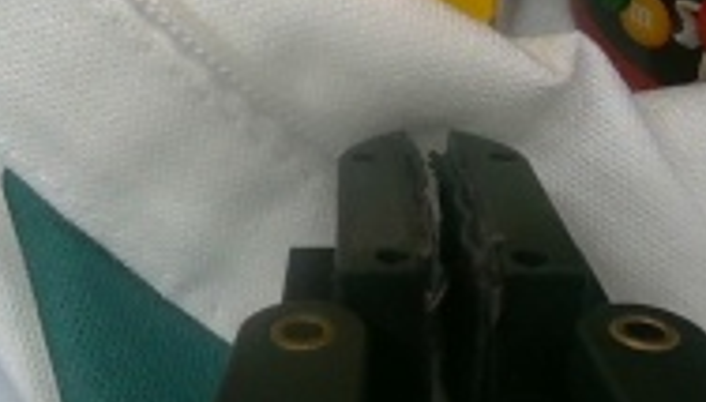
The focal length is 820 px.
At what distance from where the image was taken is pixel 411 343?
0.07m

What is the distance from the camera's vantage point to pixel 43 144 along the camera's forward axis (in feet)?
0.33

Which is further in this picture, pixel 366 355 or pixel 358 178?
pixel 358 178

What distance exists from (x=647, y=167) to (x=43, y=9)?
0.07m

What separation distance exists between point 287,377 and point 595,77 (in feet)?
0.20

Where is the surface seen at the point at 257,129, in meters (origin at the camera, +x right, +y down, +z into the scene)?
(-0.012, -0.009, 0.101)

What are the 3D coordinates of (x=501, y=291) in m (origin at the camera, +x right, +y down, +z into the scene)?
(0.012, 0.008, 0.069)

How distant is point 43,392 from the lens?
0.11m

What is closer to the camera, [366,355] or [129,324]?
[366,355]

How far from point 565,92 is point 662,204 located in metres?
0.02

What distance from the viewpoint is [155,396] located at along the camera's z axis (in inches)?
3.73

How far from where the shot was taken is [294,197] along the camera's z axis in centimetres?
10.3

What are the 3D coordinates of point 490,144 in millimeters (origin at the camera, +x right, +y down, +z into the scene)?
(16, -7, 96)

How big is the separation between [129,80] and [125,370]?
0.03 m

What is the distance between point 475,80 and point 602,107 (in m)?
0.02

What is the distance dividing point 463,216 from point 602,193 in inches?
1.14

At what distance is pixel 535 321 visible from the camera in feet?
0.23

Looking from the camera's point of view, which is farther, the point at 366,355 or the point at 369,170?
the point at 369,170

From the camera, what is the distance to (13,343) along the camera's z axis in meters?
0.11

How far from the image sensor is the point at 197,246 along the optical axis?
0.349ft

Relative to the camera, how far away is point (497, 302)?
2.73 inches
